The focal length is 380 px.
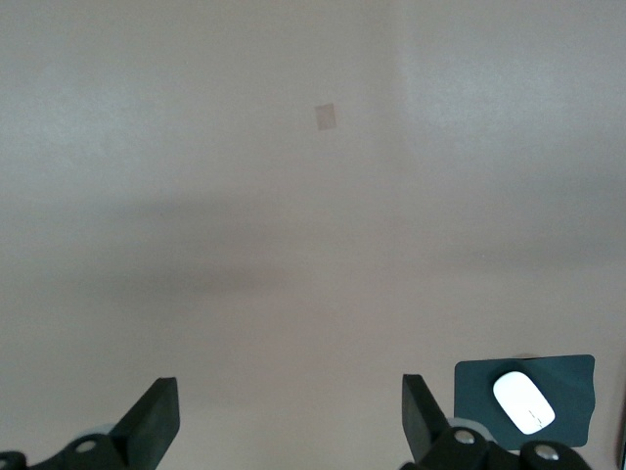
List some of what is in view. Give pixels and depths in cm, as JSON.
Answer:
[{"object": "mouse", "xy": [523, 401], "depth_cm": 54.4}]

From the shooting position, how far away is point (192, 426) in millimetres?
582

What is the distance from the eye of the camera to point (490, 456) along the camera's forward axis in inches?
3.89

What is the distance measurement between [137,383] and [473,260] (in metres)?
0.52

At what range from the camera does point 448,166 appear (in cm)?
48.9

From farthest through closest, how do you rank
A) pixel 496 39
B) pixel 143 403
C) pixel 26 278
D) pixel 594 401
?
pixel 594 401 > pixel 26 278 > pixel 496 39 > pixel 143 403

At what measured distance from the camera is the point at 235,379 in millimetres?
563

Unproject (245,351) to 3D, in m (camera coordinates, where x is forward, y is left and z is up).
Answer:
(0.552, 0.102, -0.163)

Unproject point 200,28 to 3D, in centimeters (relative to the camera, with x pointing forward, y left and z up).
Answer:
(45.4, 14.0, 25.4)

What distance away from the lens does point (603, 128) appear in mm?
475

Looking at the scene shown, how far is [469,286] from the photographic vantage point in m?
0.53

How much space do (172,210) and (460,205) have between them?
382 mm

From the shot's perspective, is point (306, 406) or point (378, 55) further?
point (306, 406)

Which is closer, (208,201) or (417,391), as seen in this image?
(417,391)

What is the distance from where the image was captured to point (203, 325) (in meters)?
0.54

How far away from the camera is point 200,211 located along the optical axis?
50.5cm

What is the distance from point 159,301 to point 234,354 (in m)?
0.13

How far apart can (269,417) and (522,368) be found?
0.39 metres
